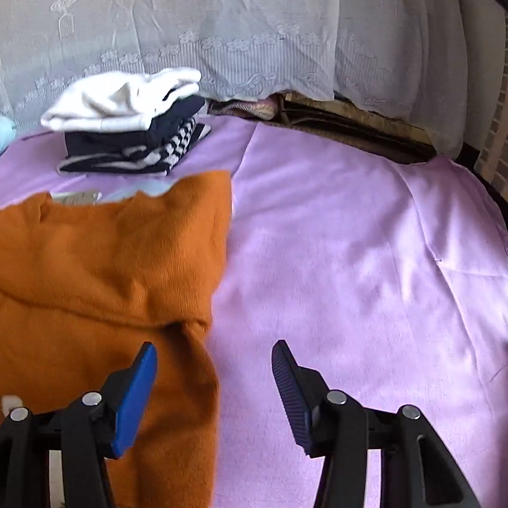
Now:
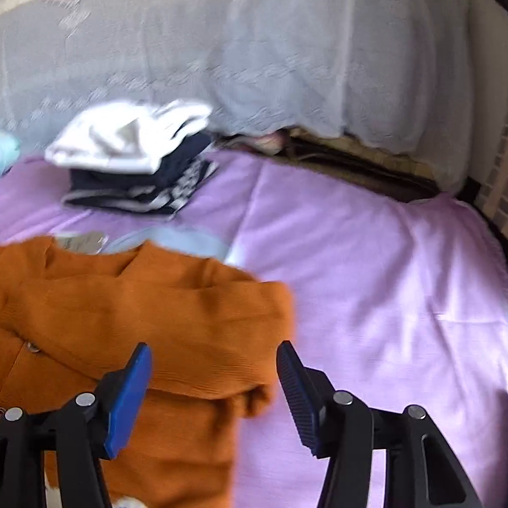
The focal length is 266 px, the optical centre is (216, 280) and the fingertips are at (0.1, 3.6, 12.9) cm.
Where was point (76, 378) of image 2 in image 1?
[65, 316]
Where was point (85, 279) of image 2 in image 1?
[78, 228]
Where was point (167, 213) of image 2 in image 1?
[160, 170]
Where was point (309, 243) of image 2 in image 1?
[302, 191]
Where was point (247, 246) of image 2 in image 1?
[239, 193]
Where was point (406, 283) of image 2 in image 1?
[403, 230]
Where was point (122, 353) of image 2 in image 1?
[112, 289]
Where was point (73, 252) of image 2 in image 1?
[68, 206]
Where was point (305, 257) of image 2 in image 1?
[298, 203]
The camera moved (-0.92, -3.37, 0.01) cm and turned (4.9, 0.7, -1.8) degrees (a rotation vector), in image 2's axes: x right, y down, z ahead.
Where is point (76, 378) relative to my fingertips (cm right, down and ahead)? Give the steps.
Same point in image 1: (65, 316)
Lens distortion: too large to triangulate
Depth by eye ≈ 14.5 cm
Right of the camera ≈ -9.0 cm
Down from the camera ≈ 6.3 cm
Offset = (right, down, depth) - fingertips = (-9.0, 6.3, 14.5) - (0.1, 3.6, 12.9) = (-9.1, 2.7, 1.6) cm
Between the fingers? no
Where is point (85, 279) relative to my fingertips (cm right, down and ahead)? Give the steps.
Same point in image 1: (78, 228)
Lens distortion: too large to triangulate
Depth by eye ≈ 20.8 cm
Right of the camera ≈ -11.3 cm
Down from the camera ≈ -0.1 cm
Offset = (right, down, depth) - fingertips = (-11.3, -0.1, 20.8) - (0.1, 3.6, 12.9) = (-11.4, -3.7, 7.9) cm
Between the fingers? no
